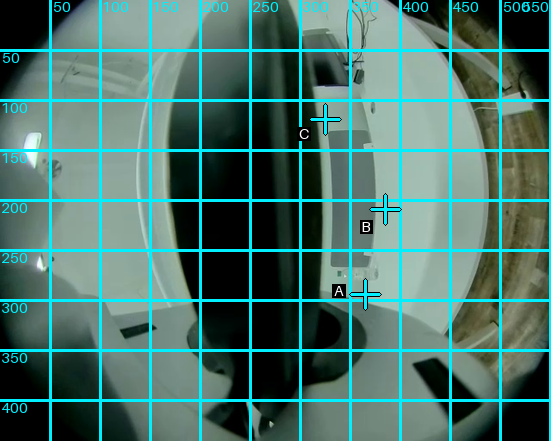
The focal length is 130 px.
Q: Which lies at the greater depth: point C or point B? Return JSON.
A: {"estimate": "point C"}
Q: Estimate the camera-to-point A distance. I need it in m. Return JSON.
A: {"estimate_m": 0.731}
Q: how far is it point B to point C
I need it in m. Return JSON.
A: {"estimate_m": 0.656}
